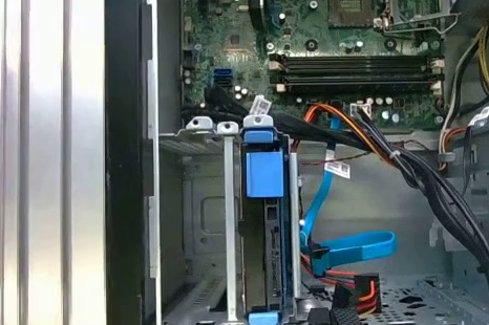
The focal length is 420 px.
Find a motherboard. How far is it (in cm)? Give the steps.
Pixel: (312, 5)
Opposite edges: (184, 21), (453, 21)
Size in pixels = 453 − 184 = 269 px
Real size ≈ 24.7 cm
Distance = focal length × real size / size in pixels = 420 × 24.7 / 269 = 38.6 cm
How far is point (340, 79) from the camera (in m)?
0.38
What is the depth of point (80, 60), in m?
0.40
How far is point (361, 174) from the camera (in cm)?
40.6
